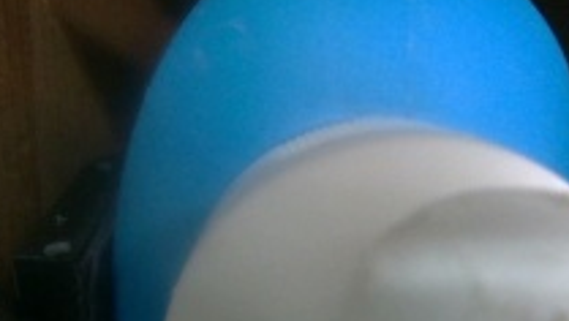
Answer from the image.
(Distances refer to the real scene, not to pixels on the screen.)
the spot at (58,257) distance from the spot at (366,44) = 5 centimeters
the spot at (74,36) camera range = 11 centimeters
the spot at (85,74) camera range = 11 centimeters
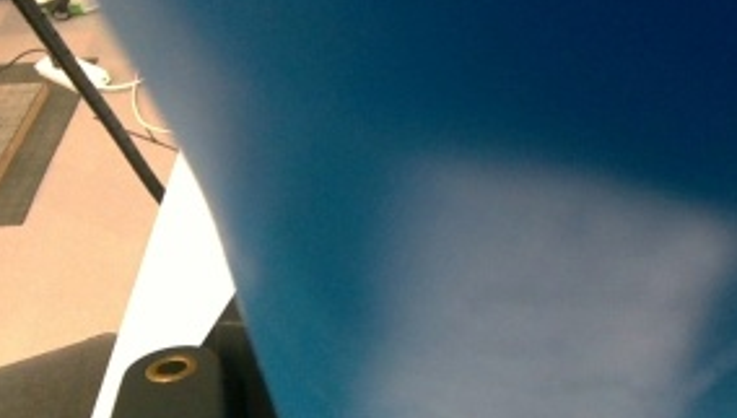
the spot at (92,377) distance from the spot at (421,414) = 41 centimeters
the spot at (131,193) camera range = 144 centimeters
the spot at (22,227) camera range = 139 centimeters
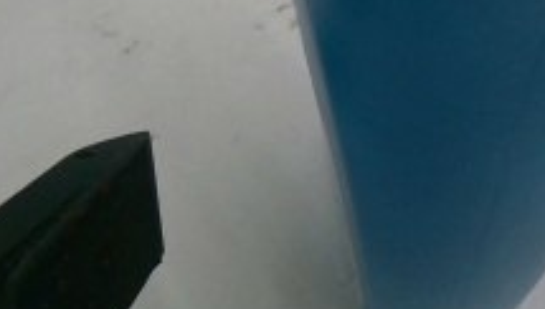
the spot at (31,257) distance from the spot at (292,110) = 15 centimeters
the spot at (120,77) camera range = 23 centimeters
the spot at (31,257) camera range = 7 centimeters
